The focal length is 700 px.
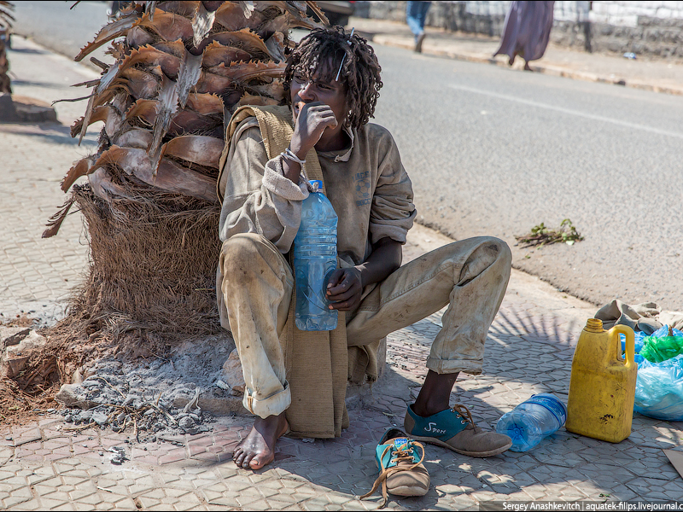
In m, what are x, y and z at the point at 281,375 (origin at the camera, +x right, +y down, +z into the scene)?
(-0.19, 0.39, 2.26)

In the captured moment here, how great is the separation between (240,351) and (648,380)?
163 centimetres

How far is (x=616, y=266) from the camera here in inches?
169

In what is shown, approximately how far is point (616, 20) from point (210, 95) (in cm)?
1368

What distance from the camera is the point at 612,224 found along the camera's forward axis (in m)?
4.89

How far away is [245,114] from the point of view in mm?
2470

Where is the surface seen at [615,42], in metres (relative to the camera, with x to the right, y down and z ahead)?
(5.64, -4.39, 14.34)

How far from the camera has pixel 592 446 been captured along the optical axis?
8.27ft

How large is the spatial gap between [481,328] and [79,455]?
1.39 m

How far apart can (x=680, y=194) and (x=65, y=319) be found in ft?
15.3

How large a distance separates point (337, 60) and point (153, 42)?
2.79 ft

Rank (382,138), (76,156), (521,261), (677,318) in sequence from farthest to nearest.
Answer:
1. (76,156)
2. (521,261)
3. (677,318)
4. (382,138)

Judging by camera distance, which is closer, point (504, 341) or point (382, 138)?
point (382, 138)

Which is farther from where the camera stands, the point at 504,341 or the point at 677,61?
the point at 677,61

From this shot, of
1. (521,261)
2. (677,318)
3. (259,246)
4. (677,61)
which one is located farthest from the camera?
(677,61)

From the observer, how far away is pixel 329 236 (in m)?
2.36

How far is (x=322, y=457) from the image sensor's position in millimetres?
2350

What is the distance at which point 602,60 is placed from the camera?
45.6ft

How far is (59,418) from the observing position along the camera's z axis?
251cm

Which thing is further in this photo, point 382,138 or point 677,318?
point 677,318

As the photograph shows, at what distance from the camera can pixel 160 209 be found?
277cm

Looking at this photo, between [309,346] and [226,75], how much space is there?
1.13 m

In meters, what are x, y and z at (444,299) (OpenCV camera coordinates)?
(0.36, 0.15, 2.47)
